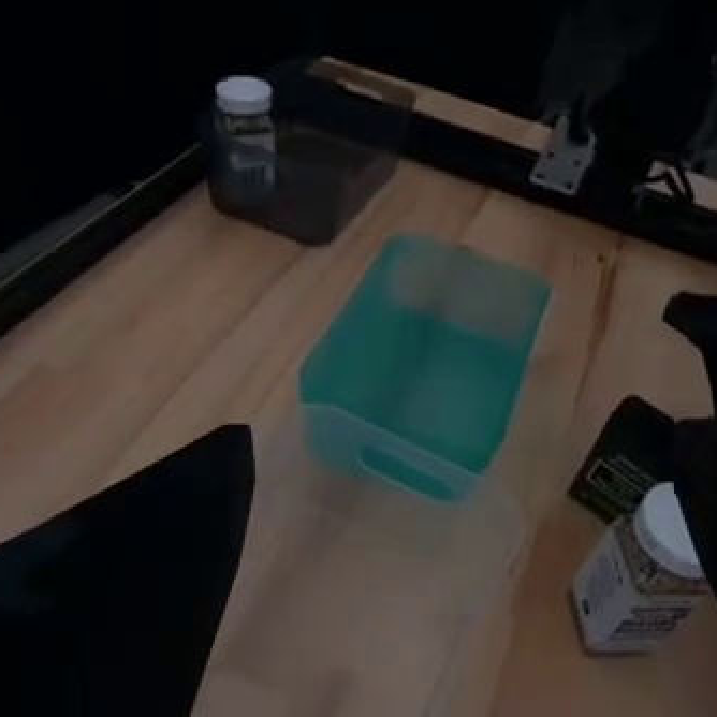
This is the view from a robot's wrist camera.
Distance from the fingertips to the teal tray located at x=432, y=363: 17 in.
